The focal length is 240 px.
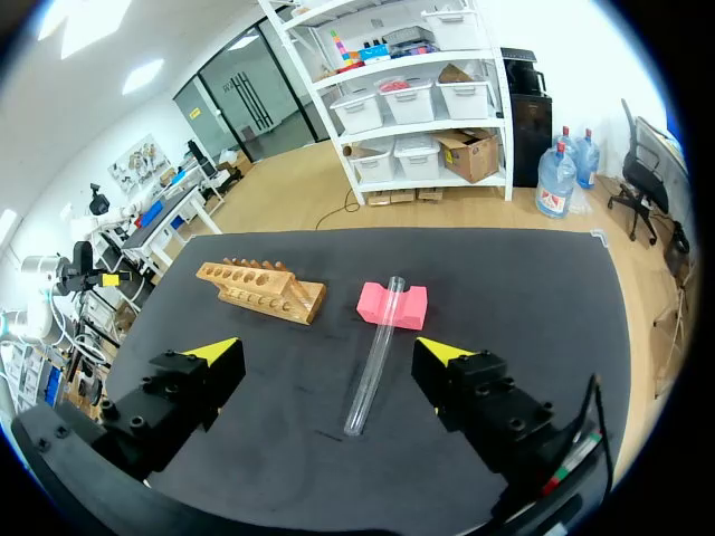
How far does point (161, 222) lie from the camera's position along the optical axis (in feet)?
4.393

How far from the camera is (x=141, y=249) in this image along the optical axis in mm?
1235

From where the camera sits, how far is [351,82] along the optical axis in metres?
1.439

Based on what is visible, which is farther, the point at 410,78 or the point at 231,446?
the point at 410,78

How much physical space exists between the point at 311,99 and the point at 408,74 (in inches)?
77.98

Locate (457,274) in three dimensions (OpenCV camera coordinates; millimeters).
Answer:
(167, 21, 306)

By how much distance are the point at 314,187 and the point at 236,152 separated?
2.301 metres

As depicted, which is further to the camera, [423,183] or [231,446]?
[423,183]

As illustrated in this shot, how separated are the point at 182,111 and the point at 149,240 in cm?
397.5

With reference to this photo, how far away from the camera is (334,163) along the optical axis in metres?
2.539

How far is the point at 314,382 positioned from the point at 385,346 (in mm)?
106

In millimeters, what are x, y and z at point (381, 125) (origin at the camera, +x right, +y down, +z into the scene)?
(254, -817, 1262)

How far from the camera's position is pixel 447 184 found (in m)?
1.380

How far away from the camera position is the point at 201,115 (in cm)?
328.1

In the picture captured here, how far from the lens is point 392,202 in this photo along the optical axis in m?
1.682

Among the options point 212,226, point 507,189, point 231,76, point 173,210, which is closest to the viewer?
point 507,189

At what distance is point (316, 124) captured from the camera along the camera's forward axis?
120.32 inches

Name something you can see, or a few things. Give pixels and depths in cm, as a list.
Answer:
- block (412, 308): 25.8 cm
- tube (375, 355): 25.6 cm
